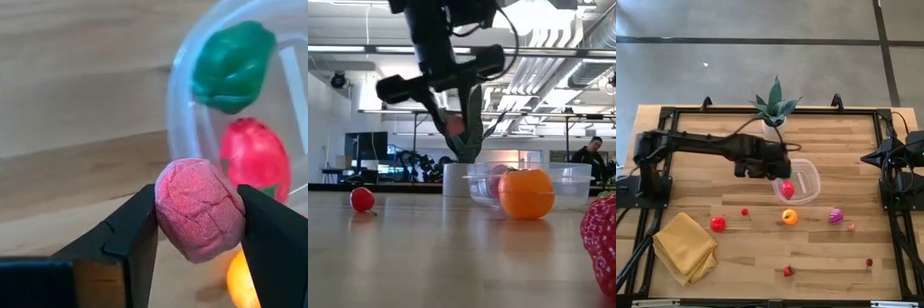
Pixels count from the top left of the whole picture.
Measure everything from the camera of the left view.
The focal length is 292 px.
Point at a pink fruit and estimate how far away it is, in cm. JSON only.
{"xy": [199, 208], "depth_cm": 8.6}
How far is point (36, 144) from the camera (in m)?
0.176
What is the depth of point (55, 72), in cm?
16.9
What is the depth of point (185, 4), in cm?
17.6
